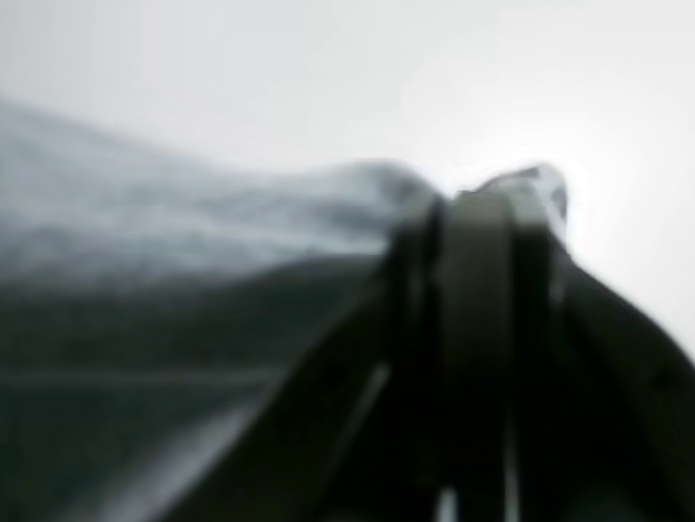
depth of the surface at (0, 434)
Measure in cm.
17.7 cm.
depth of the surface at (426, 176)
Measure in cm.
25.9 cm.
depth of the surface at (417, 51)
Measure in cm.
26.9 cm.
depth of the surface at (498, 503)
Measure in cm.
9.5 cm.
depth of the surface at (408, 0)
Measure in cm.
27.3 cm.
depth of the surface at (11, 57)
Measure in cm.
21.7 cm.
